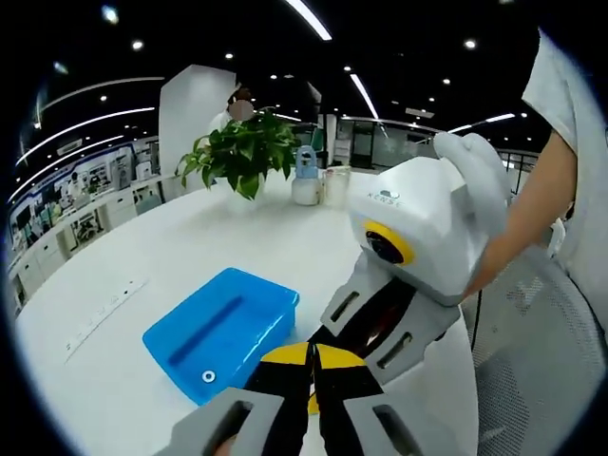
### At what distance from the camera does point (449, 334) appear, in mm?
220mm, roughly.

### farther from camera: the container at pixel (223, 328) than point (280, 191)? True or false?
False.

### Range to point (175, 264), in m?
Approximately 0.353m.

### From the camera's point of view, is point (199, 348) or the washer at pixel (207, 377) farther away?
Point (199, 348) is more distant.

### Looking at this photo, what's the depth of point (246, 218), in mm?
The camera is 574mm from point (246, 218).

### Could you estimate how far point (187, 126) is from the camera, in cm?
Approximately 199.9cm.

